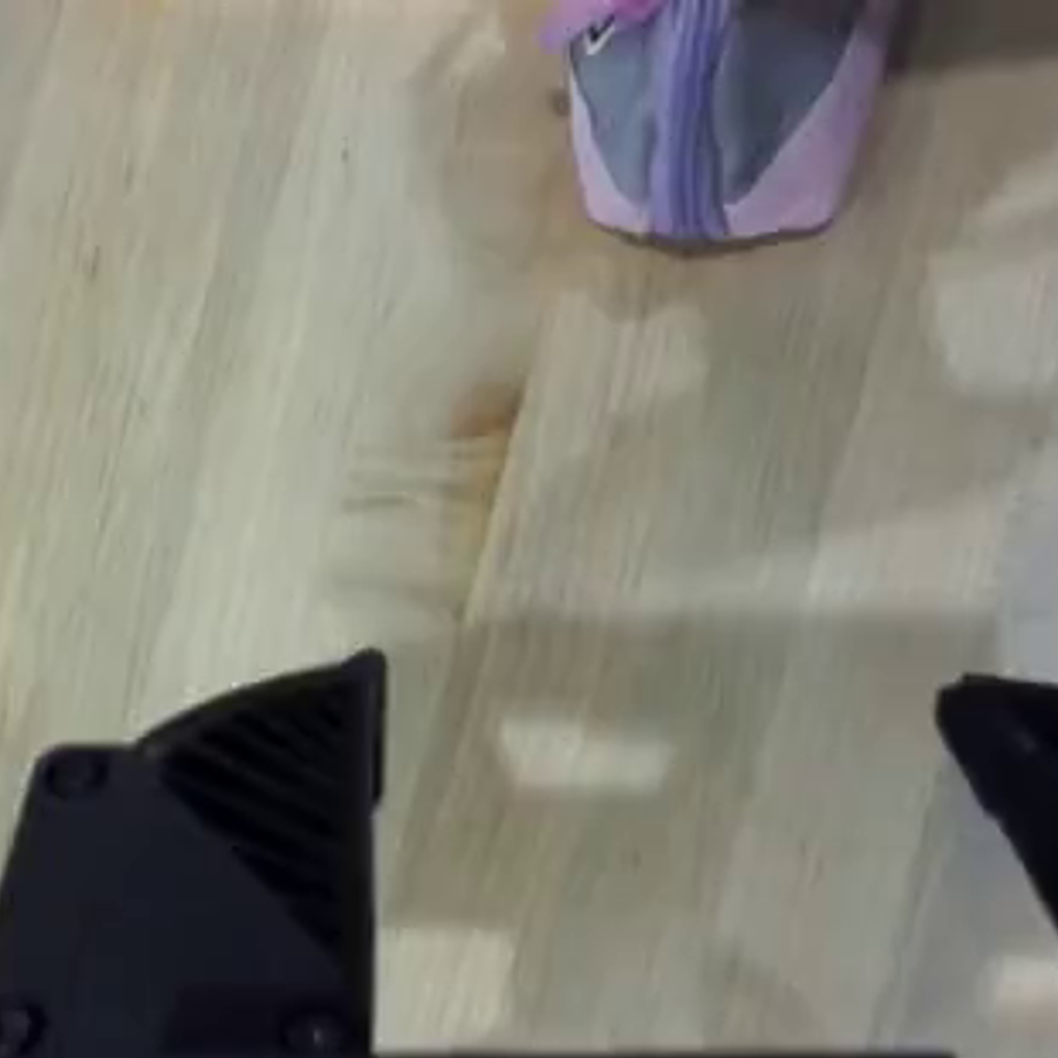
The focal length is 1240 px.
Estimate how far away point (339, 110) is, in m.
0.39
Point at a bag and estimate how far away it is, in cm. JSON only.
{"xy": [725, 87], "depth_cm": 29.6}
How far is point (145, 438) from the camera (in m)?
0.39
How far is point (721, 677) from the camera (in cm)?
35.0
